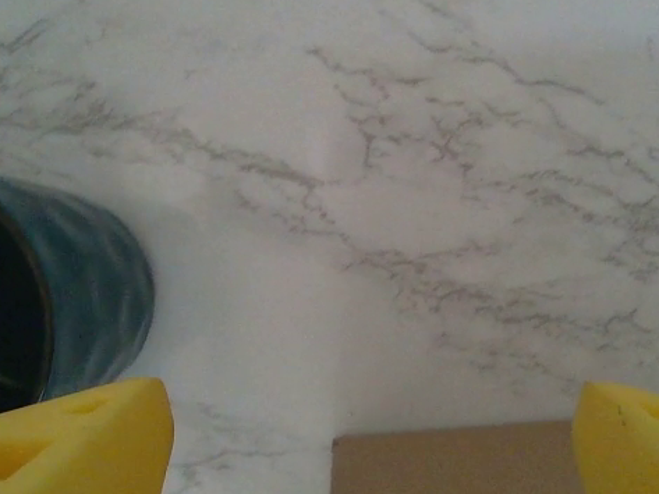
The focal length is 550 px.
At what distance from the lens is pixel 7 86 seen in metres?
0.225

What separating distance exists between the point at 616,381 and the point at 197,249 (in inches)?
7.12

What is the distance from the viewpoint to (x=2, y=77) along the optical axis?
225mm

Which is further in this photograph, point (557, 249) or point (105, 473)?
point (557, 249)

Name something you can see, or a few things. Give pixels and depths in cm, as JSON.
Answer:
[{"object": "mug", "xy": [28, 313], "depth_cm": 22.0}]

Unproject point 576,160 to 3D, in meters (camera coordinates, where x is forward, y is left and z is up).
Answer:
(0.218, -0.102, 0.036)

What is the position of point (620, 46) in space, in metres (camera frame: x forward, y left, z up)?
(0.216, -0.121, 0.083)

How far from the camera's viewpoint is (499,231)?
8.63 inches

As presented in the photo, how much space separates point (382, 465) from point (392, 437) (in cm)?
2.2

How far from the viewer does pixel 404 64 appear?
219 millimetres

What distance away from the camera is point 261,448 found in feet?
0.735

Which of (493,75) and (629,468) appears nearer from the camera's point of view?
(629,468)

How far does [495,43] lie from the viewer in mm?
218

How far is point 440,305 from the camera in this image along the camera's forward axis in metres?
0.221

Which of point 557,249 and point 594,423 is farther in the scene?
point 557,249

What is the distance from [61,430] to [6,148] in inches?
7.40

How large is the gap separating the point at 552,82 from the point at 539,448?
0.473ft

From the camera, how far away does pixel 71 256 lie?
156mm
